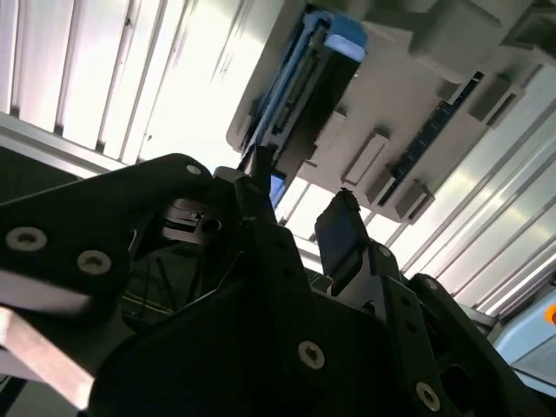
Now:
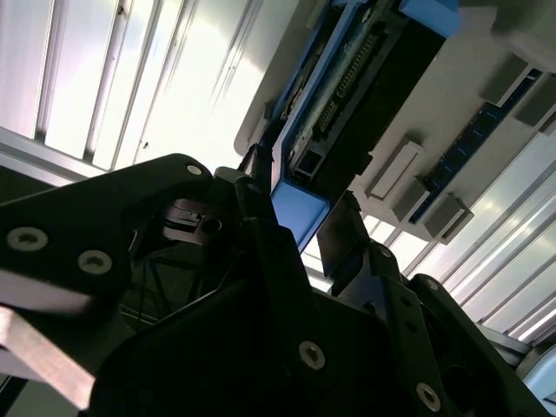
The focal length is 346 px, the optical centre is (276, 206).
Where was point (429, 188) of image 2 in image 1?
[395, 174]
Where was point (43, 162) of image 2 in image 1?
[60, 152]
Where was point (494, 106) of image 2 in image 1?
[447, 103]
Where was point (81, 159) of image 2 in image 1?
[93, 150]
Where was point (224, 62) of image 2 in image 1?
[216, 65]
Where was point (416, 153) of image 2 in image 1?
[383, 144]
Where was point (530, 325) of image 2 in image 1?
[495, 300]
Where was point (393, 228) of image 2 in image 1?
[369, 211]
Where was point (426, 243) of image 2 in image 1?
[398, 225]
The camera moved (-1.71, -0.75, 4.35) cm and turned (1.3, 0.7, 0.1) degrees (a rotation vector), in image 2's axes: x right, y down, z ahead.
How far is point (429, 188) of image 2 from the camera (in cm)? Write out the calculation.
Match in image 1: (395, 174)
Lens distortion: small
Without the rotation = (395, 174) rotated by (-1.3, -0.7, -0.1) degrees = (390, 182)
Shift in x = 390 - 429 = -39 px
Pixels from centre = 390 - 276 = 114 px
Depth = (focal length × move right - pixels from centre × move ahead) / shift = (346 × (-1.71) - 114 × 4.35) / (-39) = (-591.66 - 495.9) / (-39) = -1087.56 / (-39) = 27.9 cm
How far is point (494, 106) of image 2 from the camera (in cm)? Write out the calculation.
Match in image 1: (447, 103)
Lens distortion: small
Without the rotation = (447, 103) rotated by (-1.3, -0.7, -0.1) degrees = (441, 112)
Shift in x = 441 - 494 = -53 px
Pixels from centre = 441 - 276 = 165 px
Depth = (focal length × move right - pixels from centre × move ahead) / shift = (346 × (-1.71) - 165 × 4.35) / (-53) = (-591.66 - 717.75) / (-53) = -1309.41 / (-53) = 24.7 cm
